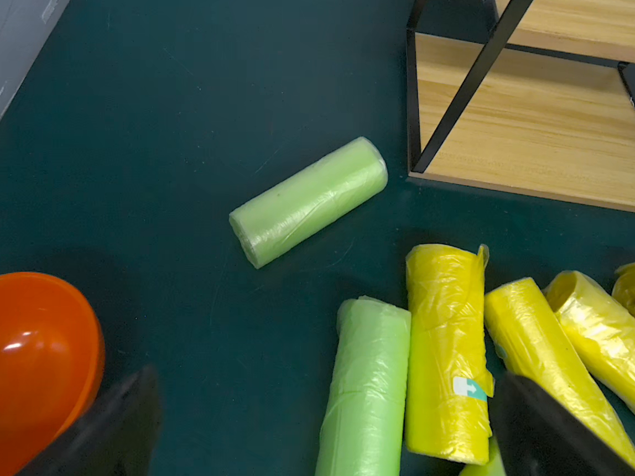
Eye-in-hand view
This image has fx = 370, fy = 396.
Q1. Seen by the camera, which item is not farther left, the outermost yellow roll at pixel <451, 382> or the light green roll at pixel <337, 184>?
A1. the outermost yellow roll

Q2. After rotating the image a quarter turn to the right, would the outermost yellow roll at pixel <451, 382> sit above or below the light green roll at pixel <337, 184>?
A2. below

